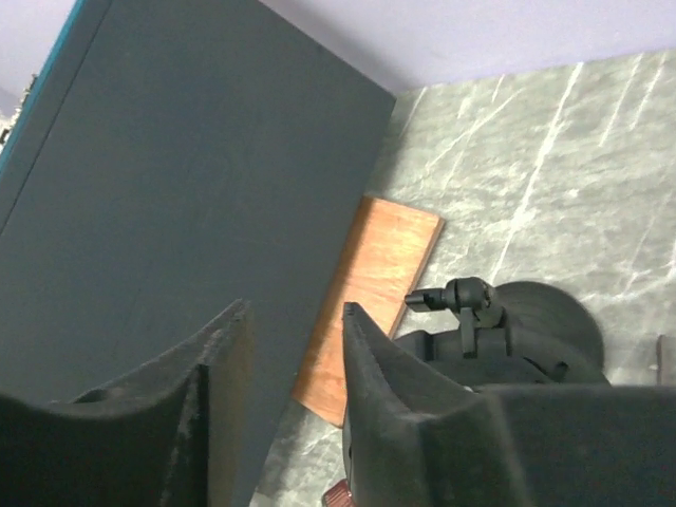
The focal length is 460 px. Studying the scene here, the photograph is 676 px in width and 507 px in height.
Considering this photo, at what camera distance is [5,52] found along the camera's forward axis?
60.6 centimetres

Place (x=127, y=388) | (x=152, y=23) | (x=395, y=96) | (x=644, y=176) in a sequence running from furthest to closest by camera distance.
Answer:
1. (x=395, y=96)
2. (x=644, y=176)
3. (x=152, y=23)
4. (x=127, y=388)

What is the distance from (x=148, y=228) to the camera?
1.185ft

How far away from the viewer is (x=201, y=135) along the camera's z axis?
37.9 centimetres

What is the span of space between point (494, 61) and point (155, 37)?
316 mm

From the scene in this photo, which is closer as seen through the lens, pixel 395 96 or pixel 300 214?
pixel 300 214

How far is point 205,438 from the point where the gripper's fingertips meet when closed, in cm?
6.8

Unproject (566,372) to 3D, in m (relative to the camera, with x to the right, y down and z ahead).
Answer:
(0.084, 0.044, 0.174)

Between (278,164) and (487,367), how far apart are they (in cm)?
29.1

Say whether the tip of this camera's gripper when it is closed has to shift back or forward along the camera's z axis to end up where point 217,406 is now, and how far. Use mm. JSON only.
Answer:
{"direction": "back", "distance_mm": 55}

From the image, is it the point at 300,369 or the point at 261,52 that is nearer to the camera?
the point at 261,52

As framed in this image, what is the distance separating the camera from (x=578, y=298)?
376 mm

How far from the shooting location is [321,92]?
1.436 feet

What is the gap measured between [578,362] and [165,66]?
0.35 meters

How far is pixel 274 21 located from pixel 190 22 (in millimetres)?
77

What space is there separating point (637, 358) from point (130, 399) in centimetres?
37.9

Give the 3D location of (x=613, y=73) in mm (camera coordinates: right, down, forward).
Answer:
(245, -160, 418)

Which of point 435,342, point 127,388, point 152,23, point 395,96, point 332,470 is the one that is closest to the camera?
point 127,388

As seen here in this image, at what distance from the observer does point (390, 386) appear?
0.259ft

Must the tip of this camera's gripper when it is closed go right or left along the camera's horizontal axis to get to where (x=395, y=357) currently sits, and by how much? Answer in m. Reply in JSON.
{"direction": "right", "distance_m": 0.025}

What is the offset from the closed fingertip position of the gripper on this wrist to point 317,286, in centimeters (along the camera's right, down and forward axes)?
(-0.7, 1.4, 29.8)

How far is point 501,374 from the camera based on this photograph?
17.6cm

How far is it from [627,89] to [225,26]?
1.156 feet

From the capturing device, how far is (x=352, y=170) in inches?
18.15

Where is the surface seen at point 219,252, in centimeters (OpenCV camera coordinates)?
(-10.3, 0.0, 39.3)

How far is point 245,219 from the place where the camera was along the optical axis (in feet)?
1.33
